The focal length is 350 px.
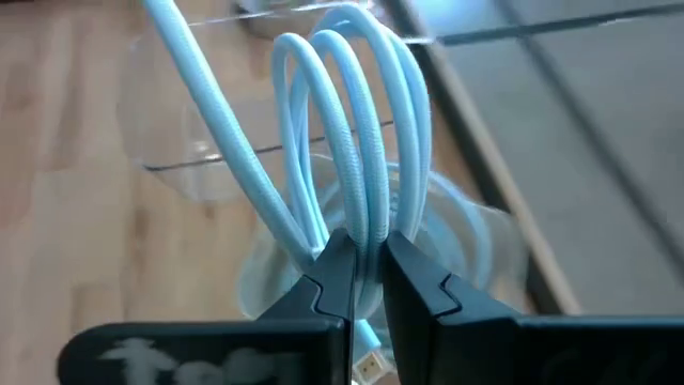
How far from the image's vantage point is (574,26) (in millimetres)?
1787

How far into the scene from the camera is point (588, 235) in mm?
1274

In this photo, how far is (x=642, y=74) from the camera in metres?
1.648

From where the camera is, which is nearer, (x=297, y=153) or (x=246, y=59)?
(x=297, y=153)

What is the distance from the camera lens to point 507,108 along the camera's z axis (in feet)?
4.942

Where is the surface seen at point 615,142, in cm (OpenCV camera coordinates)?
(116.9, -20.8, 146.9)

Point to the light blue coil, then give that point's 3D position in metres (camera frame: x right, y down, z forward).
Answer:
[358,231], at (0.005, 0.011, 0.098)

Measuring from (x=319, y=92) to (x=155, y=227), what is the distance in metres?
0.304

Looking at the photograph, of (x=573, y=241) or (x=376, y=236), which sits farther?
(x=573, y=241)

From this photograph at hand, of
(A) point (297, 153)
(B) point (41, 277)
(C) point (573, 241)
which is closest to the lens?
(A) point (297, 153)

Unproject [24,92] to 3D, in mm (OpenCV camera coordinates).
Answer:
(-369, -116, 404)

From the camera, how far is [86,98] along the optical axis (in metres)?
0.404

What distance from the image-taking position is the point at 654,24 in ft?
5.899

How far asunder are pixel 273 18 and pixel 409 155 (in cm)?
40.6

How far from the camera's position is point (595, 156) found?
1427 mm

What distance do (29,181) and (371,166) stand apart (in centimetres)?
41.7

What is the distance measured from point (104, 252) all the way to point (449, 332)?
361 millimetres

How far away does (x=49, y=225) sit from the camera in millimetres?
336
